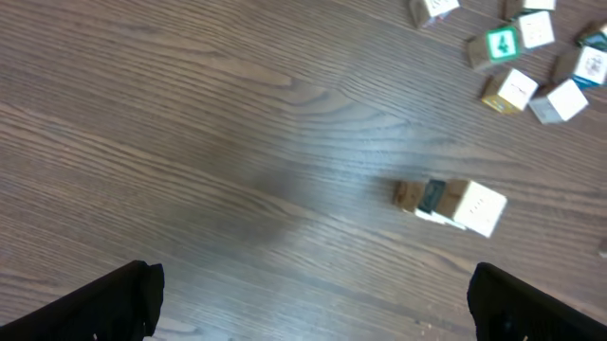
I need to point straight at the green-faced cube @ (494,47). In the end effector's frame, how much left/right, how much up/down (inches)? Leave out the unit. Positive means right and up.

+7.3, +1.9

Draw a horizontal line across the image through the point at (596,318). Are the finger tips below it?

no

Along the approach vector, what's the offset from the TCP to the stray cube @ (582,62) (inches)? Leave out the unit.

9.9

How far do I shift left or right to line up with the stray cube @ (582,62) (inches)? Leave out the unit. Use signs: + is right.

+10.9

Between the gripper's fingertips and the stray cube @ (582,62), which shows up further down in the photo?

the gripper's fingertips

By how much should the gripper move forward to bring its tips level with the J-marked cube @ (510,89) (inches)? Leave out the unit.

9.3

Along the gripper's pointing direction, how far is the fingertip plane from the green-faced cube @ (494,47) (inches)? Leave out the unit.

9.9

